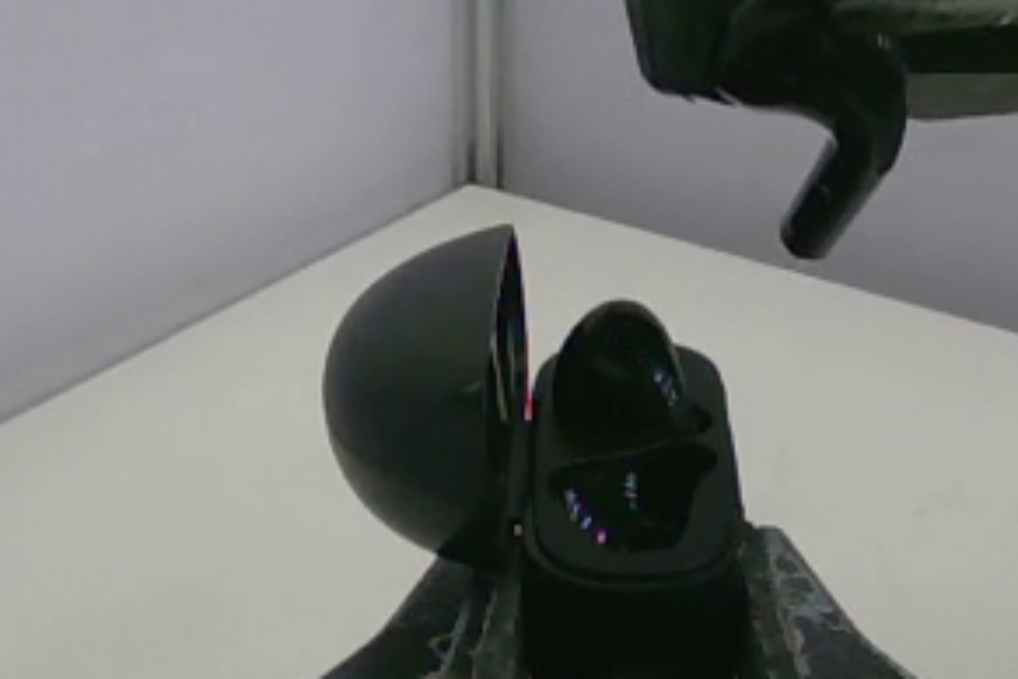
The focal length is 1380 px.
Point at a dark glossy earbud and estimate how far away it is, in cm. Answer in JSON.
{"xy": [432, 355], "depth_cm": 12.4}
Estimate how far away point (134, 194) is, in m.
0.723
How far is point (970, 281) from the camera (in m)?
0.842
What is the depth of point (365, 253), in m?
0.847
